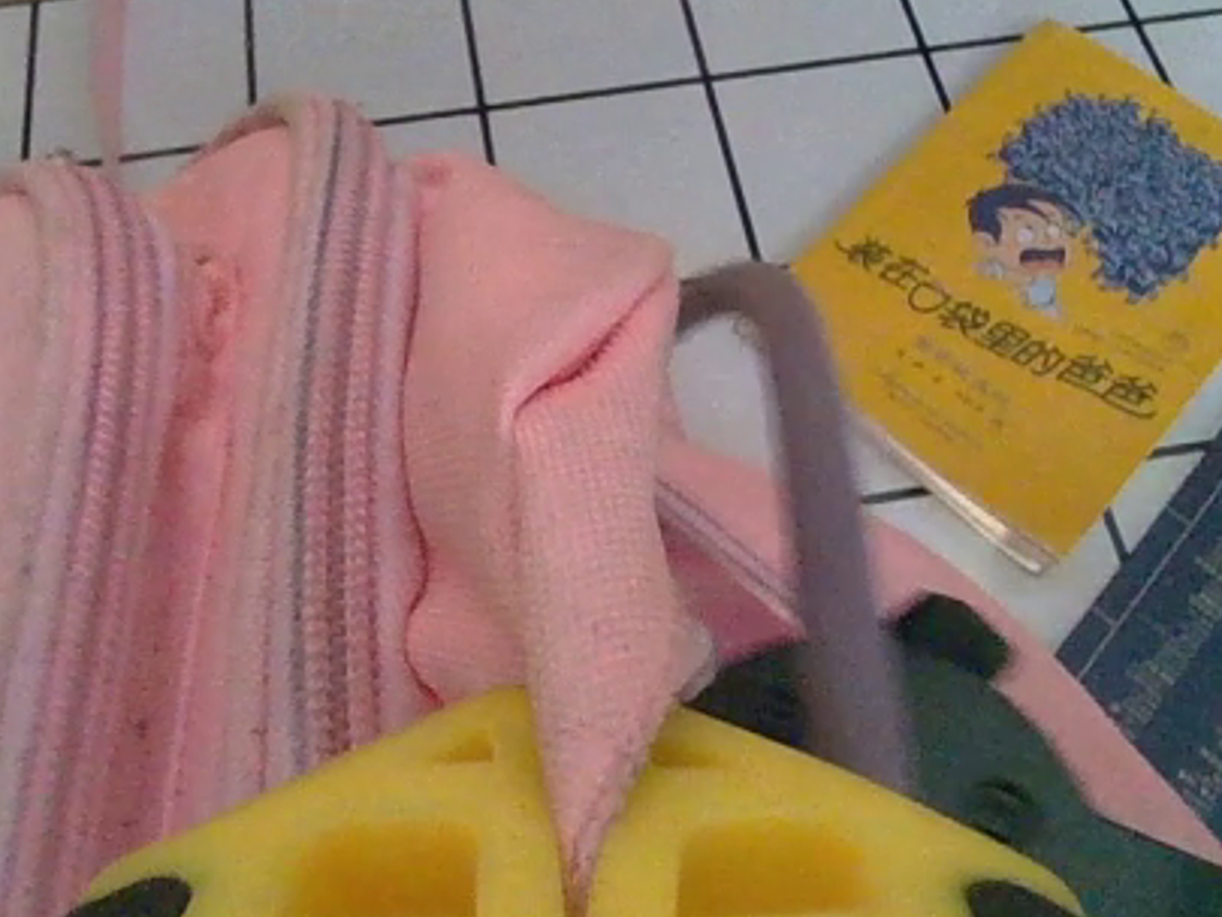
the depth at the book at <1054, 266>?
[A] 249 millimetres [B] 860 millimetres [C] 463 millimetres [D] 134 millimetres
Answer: [C] 463 millimetres
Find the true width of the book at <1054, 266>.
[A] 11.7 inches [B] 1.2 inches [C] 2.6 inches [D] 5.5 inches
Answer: [D] 5.5 inches
